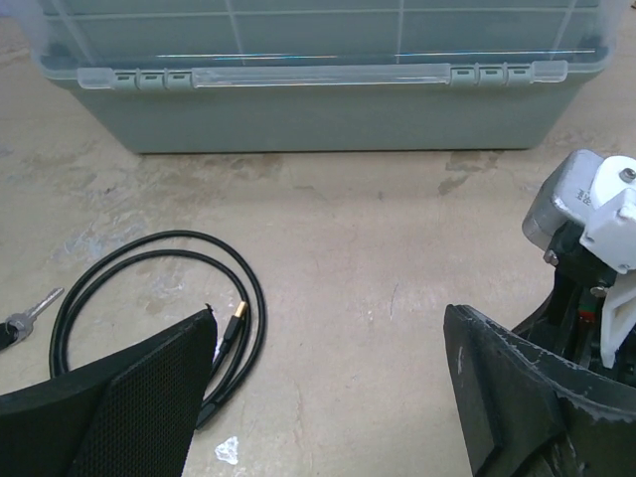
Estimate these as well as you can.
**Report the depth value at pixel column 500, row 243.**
34.7 centimetres

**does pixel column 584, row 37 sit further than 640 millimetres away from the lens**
nope

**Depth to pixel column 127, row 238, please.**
38.7 centimetres

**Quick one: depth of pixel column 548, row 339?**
18.4 centimetres

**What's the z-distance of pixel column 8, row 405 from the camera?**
7.1 centimetres

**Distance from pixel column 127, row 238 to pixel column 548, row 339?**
33.9 centimetres

